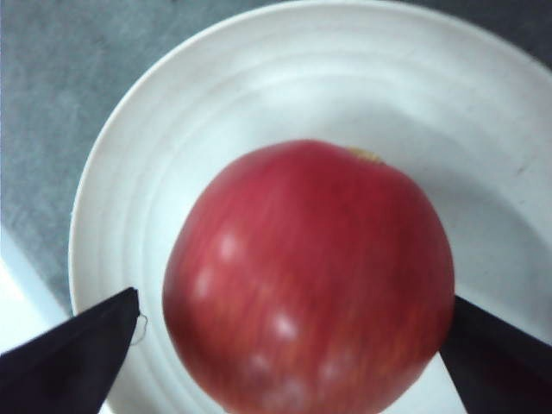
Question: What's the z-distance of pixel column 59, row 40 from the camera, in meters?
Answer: Approximately 0.18 meters

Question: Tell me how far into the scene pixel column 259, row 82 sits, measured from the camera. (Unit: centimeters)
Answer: Approximately 14 centimeters

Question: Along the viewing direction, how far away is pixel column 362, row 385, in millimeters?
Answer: Approximately 81 millimeters

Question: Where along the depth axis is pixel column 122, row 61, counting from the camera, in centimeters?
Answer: Approximately 17 centimeters

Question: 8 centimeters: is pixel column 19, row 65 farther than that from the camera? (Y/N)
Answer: Y

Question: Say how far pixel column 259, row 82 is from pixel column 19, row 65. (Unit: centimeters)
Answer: Approximately 13 centimeters

